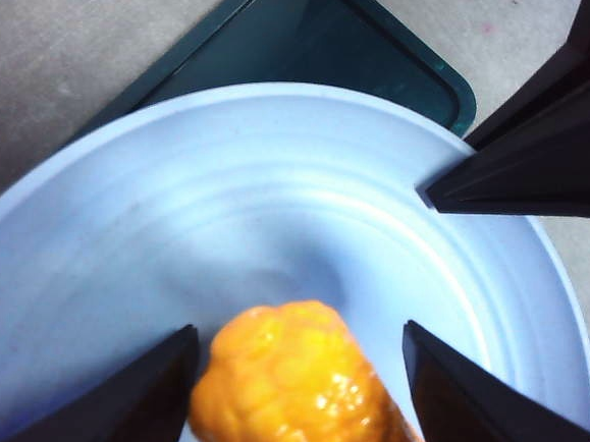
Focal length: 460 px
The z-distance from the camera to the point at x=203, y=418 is 9.8 centimeters.
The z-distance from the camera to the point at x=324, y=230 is 15.5 centimeters.
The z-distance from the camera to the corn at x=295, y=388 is 9.4 centimeters.
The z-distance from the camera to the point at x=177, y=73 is 26.8 centimeters.
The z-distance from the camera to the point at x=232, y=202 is 14.3 centimeters.
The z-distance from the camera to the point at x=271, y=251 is 15.2 centimeters.
